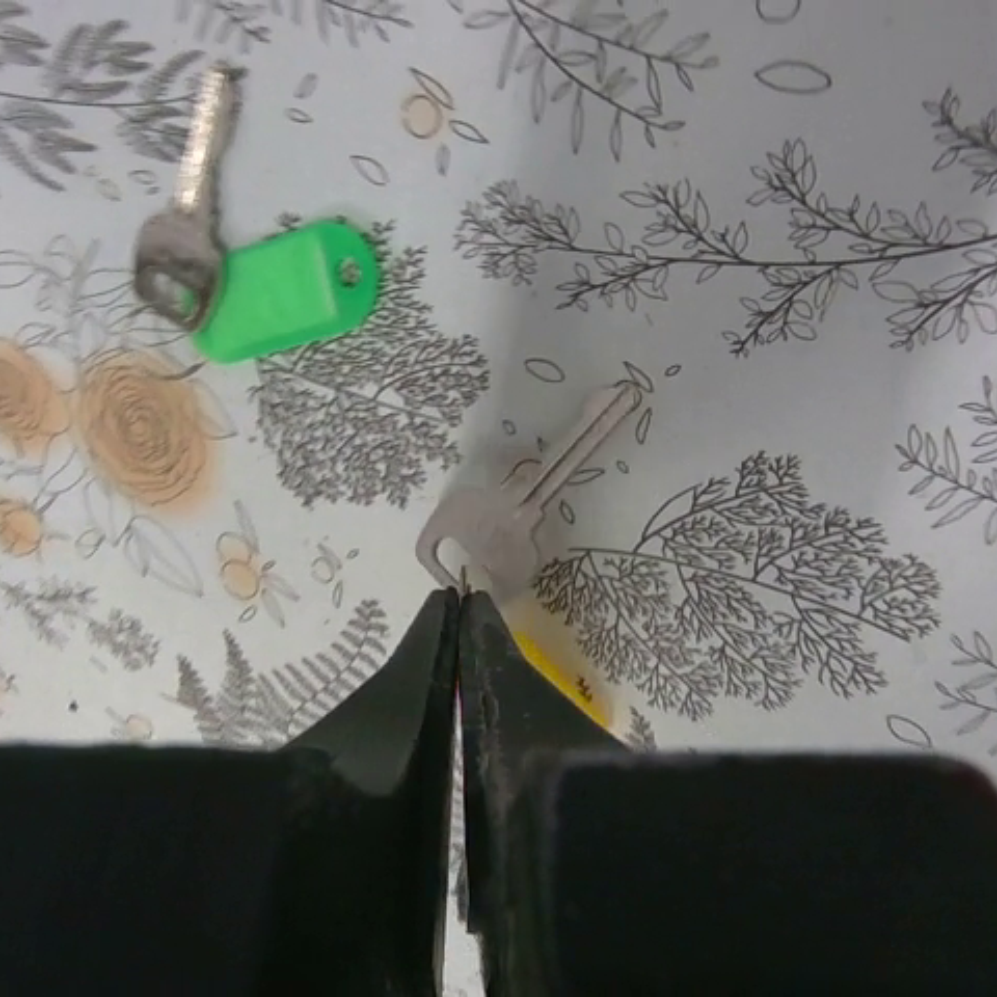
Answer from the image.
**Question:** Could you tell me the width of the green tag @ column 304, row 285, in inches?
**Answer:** 0.8 inches

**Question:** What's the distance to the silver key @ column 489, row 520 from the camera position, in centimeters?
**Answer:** 17.0 centimeters

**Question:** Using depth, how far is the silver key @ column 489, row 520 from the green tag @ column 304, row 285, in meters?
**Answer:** 0.061 meters

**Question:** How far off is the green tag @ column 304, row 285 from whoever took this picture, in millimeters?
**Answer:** 164 millimeters

